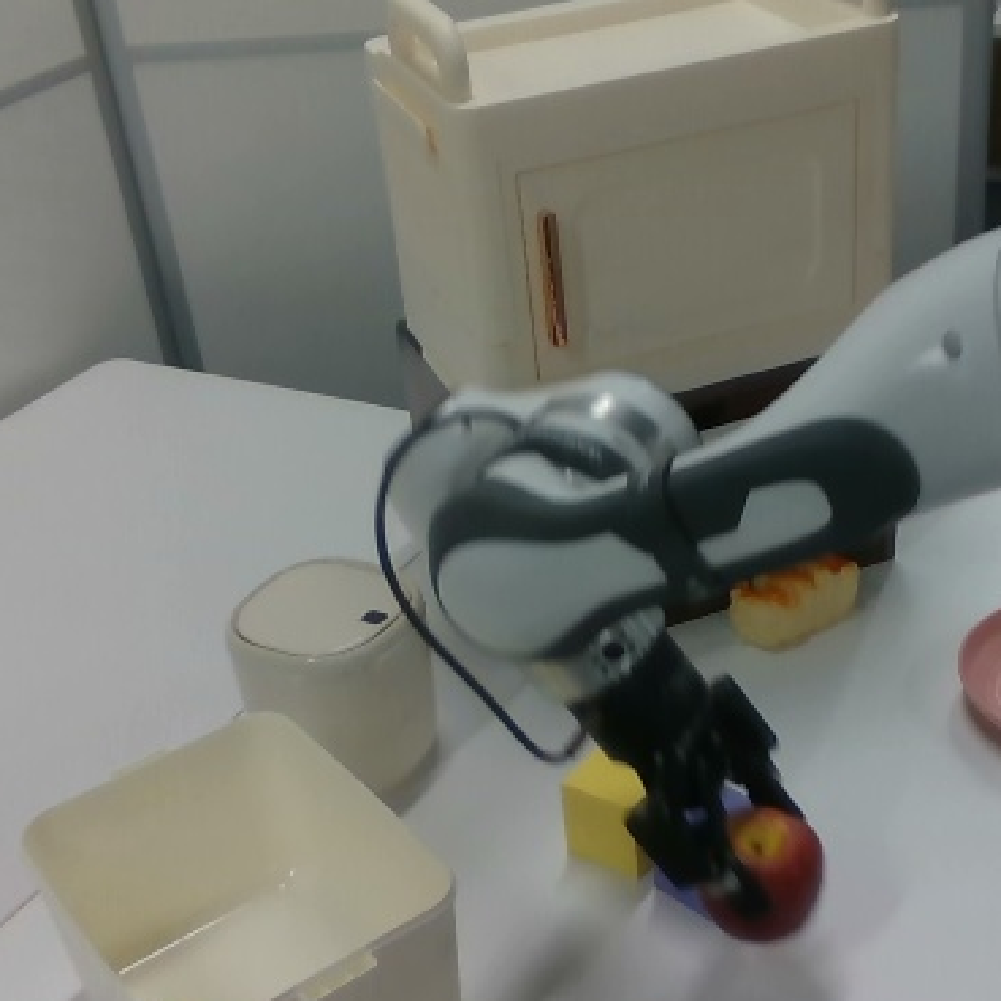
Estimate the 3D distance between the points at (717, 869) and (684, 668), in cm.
11.5
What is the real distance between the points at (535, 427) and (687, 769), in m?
0.238
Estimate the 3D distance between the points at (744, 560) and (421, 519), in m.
0.234
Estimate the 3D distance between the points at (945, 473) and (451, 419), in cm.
29.4
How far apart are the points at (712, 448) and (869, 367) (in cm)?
7.9
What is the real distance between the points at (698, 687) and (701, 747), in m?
0.044
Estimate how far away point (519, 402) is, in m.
0.879
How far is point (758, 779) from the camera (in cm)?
102.3
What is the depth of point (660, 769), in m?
0.946
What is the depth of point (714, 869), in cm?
93.8
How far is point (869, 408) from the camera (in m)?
0.694
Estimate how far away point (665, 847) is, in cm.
93.9
